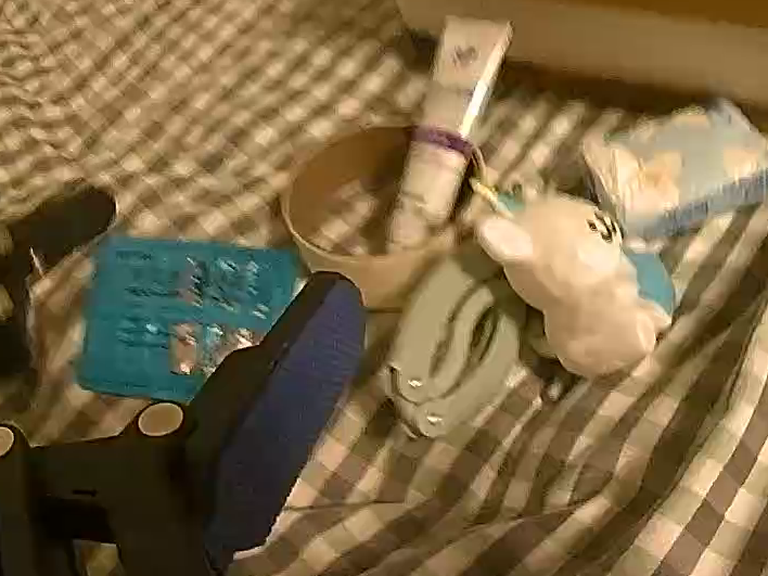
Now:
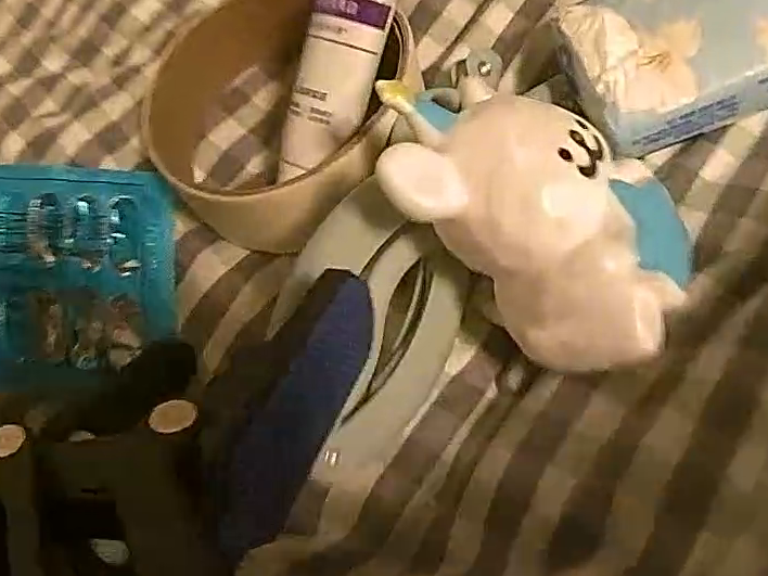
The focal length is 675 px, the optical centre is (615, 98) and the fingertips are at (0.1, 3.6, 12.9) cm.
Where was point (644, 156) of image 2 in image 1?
[644, 240]
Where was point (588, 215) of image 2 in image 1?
[607, 263]
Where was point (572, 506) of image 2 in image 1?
[593, 458]
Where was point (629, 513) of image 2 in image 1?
[633, 459]
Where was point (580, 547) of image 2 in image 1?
[598, 483]
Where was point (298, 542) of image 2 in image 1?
[391, 507]
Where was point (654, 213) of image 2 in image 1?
[651, 270]
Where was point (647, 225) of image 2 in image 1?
[645, 274]
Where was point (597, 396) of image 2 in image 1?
[613, 392]
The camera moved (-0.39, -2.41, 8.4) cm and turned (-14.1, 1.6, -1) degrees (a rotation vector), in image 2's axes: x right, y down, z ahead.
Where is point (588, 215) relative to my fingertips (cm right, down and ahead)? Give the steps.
Same point in image 1: (607, 263)
Lens distortion: small
Without the rotation = (607, 263) rotated by (14.1, -1.6, 1) degrees = (587, 93)
Parallax in y = 93 − 215 = -122 px
Pixels from centre = 93 − 98 = -5 px
Depth = (focal length × move down − pixels from centre × move ahead) ÷ parallax = (675 × (-2.41) − (-5) × 8.4) ÷ (-122) = (-1626.75 − (-42)) ÷ (-122) = -1584.75 ÷ (-122) = 13.0 cm
Right of the camera = (x − centre x) × depth ÷ focal length = (588 − 615) × 13.0 ÷ 675 = -0.5 cm
Down from the camera = (y − centre y) × depth ÷ focal length = (215 − 98) × 13.0 ÷ 675 = 2.3 cm
From the fingertips = (right, down, depth) − fingertips = (-0.5, 2.3, 13.0) − (0.1, 3.6, 12.9) = (-0.6, -1.3, 0.1) cm
Between the fingers? maybe
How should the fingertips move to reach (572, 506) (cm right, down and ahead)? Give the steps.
Same point in image 1: (593, 458)
Lens distortion: large, but it mostly cancels out here
Without the rotation = (593, 458) rotated by (14.1, -1.6, 1) degrees = (573, 266)
Parallax in y = 266 − 506 = -240 px
Pixels from centre = 266 − 98 = 168 px
Depth = (focal length × move down − pixels from centre × move ahead) ÷ parallax = (675 × (-2.41) − 168 × 8.4) ÷ (-240) = (-1626.75 − 1411.2) ÷ (-240) = -3037.95 ÷ (-240) = 12.7 cm
Right of the camera ≈ -0.9 cm
Down from the camera ≈ 8.8 cm
From the fingertips = (right, down, depth) − fingertips = (-0.9, 8.8, 12.7) − (0.1, 3.6, 12.9) = (-1.0, 5.2, -0.2) cm
Between the fingers? no
